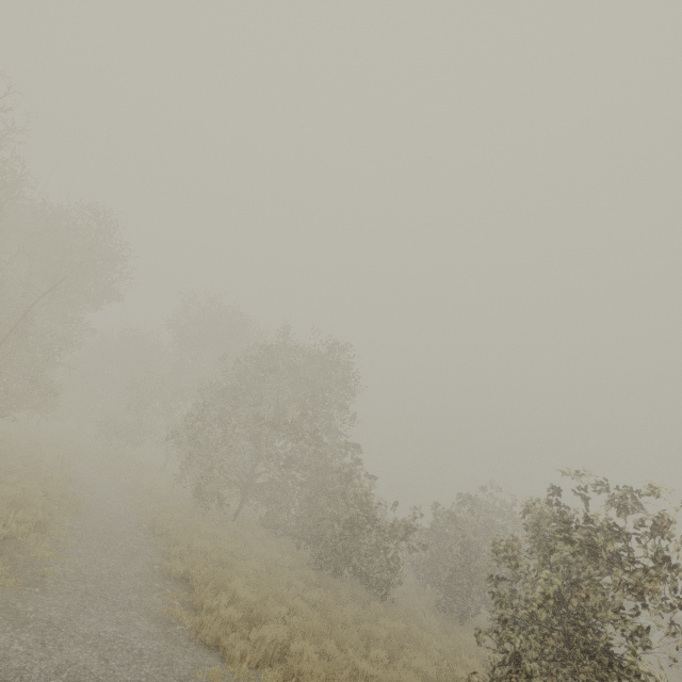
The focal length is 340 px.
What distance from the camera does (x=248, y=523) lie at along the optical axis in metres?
19.5

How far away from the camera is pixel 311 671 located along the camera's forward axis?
7.15 metres

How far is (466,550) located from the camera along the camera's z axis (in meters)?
17.1

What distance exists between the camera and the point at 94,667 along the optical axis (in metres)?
5.42

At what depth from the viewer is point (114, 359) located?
1321 inches

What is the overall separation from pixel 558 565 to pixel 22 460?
817 inches

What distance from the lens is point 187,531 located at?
15273 millimetres

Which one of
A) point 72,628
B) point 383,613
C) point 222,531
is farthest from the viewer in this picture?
point 222,531

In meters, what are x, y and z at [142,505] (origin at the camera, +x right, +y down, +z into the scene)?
(-10.20, 8.45, 17.50)

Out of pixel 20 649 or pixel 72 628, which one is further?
pixel 72 628

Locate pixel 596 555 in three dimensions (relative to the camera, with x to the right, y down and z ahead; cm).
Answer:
(496, 417, 662)

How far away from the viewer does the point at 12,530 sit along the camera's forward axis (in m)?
9.22

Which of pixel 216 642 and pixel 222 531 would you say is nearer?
pixel 216 642

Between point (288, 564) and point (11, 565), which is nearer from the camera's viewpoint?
point (11, 565)

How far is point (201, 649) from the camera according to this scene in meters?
7.20

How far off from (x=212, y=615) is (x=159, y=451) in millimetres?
34313

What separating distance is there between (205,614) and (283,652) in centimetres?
221

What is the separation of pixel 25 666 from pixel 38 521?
690 cm

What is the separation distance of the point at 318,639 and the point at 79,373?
34.1 metres

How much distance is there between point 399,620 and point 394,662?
295 cm

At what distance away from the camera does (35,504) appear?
1131 centimetres

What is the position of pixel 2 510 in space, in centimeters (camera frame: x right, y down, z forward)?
(-953, 479, 961)

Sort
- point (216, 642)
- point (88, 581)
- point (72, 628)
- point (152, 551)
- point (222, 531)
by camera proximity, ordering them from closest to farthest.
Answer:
point (72, 628) < point (216, 642) < point (88, 581) < point (152, 551) < point (222, 531)
